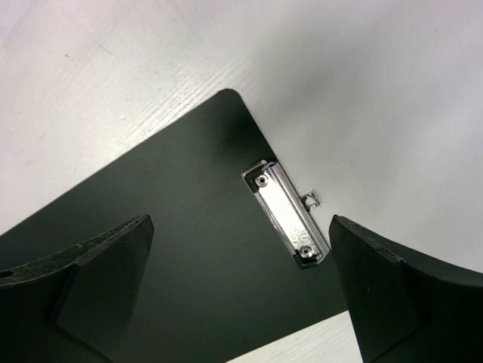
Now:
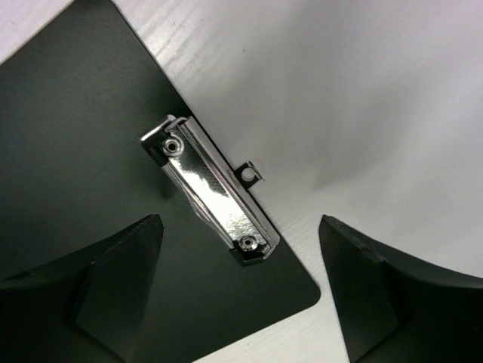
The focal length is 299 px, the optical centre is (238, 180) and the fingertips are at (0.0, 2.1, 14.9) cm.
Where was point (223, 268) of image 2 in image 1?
[287, 271]
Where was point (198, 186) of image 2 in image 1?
[275, 208]
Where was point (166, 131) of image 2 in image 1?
[261, 171]
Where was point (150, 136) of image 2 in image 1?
[249, 173]
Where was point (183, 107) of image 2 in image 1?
[272, 157]
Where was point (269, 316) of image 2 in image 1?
[318, 314]
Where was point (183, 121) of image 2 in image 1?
[272, 164]
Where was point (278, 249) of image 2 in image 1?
[327, 258]
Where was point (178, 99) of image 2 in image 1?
[270, 152]
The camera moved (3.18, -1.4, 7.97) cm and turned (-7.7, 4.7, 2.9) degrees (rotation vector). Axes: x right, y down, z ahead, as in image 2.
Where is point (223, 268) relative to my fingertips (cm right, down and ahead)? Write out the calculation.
Same point in image 1: (287, 271)
Lens distortion: small
With the camera's turn undone = (287, 271) rotated by (7.7, -4.7, -2.9) degrees = (264, 226)
Parallax in y = 226 - 268 = -42 px
Pixels from centre = 226 - 180 = 46 px
Depth = (focal length * move down - pixels from centre * move ahead) / parallax = (299 * (-1.4) - 46 * 7.97) / (-42) = (-418.6 - 366.62) / (-42) = -785.22 / (-42) = 18.7 cm
Right of the camera = (x - centre x) * depth / focal length = (223 - 238) * 18.7 / 299 = -0.9 cm
Down from the camera = (y - centre y) * depth / focal length = (268 - 180) * 18.7 / 299 = 5.5 cm
From the fingertips = (right, down, depth) - fingertips = (-0.9, 5.5, 18.7) - (0.0, 2.1, 14.9) = (-0.9, 3.4, 3.8) cm
If I closed now, would that point be between the fingertips? no
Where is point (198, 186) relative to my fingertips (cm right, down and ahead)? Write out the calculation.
Same point in image 1: (275, 208)
Lens distortion: small
With the camera's turn undone = (275, 208) rotated by (7.7, -4.7, -2.9) degrees = (251, 166)
Parallax in x = 251 - 198 = 53 px
Pixels from centre = 251 - 238 = 13 px
Depth = (focal length * move right - pixels from centre * move ahead) / parallax = (299 * 3.18 - 13 * 7.97) / 53 = (950.82 - 103.61) / 53 = 847.21 / 53 = 16.0 cm
Right of the camera = (x - centre x) * depth / focal length = (198 - 238) * 16.0 / 299 = -2.1 cm
Down from the camera = (y - centre y) * depth / focal length = (186 - 180) * 16.0 / 299 = 0.3 cm
From the fingertips = (right, down, depth) - fingertips = (-2.1, 0.3, 16.0) - (0.0, 2.1, 14.9) = (-2.1, -1.8, 1.1) cm
If I closed now, would that point be between the fingertips? no
